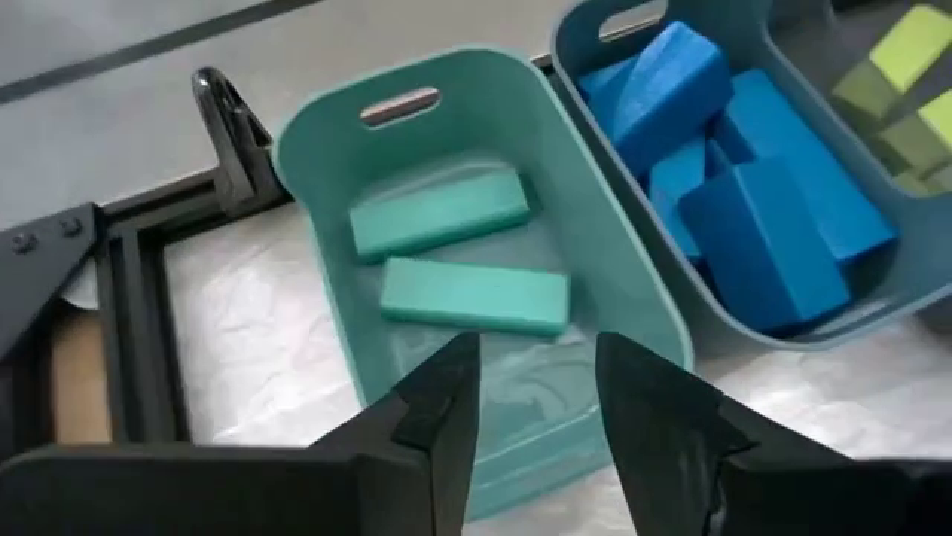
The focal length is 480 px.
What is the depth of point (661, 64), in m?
0.191
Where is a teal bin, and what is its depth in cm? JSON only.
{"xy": [444, 119], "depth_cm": 20.9}
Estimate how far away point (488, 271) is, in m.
0.201
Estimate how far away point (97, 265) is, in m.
0.207
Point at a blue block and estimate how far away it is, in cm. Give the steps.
Location: (748, 221)
Opposite edges: (726, 174), (799, 322)
Size in pixels = sqrt((799 - 726)^2 + (322 - 174)^2) = 165 px
Real size ≈ 5.9 cm
Depth = focal length * real size / size in pixels = 480 * 5.9 / 165 = 17.2 cm
